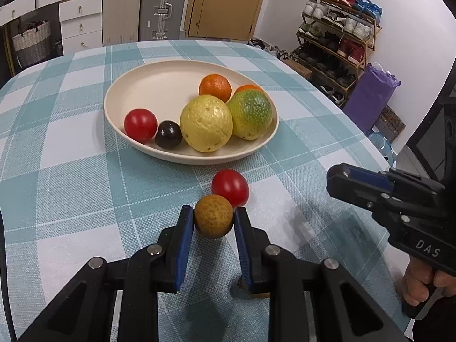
### In camera depth, does carrying the cream plate seen at (163,87) to the brown fruit seen at (212,209) take it farther from the lens or closer to the lens?
Closer

### For the red tomato seen at (228,183) to reach the cream plate seen at (163,87), which depth direction relative to the camera is needed: farther or closer?
Farther

### camera-relative depth of the cream plate seen at (163,87) versus the yellow fruit seen at (205,119): closer or farther?
Farther

### Is the yellow fruit seen at (205,119) over 8 cm across? Return a boolean.
False

